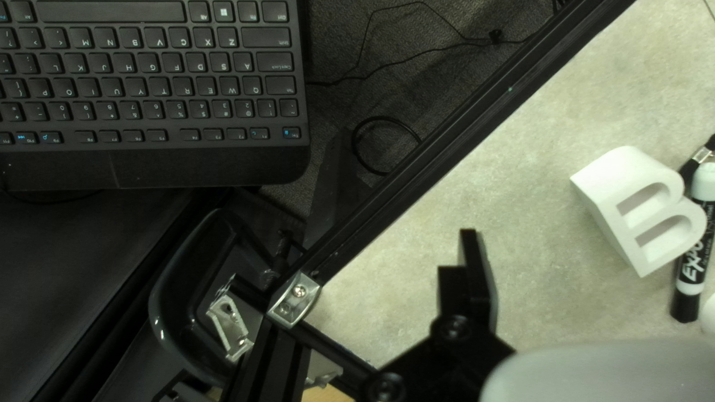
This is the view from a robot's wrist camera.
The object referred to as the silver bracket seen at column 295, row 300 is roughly 37 millimetres long.
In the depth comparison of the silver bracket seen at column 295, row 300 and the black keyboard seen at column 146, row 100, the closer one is the silver bracket.
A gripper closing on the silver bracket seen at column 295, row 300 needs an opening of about 21 millimetres.
